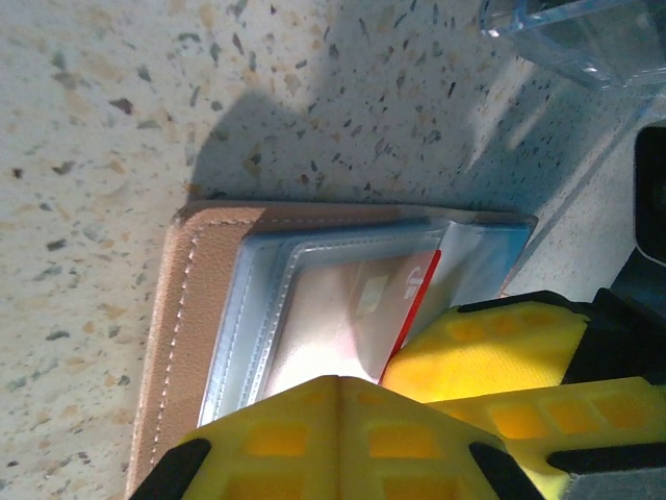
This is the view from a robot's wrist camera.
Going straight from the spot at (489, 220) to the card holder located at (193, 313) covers 4.2 in.
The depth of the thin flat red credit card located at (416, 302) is 4.8 in.
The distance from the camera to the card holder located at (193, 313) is 2.9 in.
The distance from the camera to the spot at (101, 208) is 2.3 in.
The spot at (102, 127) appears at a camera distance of 2.1 in.
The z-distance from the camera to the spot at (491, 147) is 5.0 in.
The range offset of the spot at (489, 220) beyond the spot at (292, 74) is 2.8 in.
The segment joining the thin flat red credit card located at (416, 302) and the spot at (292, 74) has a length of 3.1 in.
